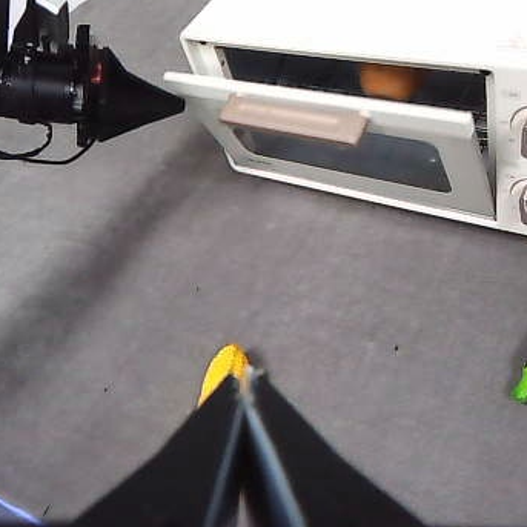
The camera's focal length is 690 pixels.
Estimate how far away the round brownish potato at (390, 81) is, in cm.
60.8
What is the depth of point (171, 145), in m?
0.879
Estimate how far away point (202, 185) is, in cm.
81.5
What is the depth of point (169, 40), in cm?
104.9
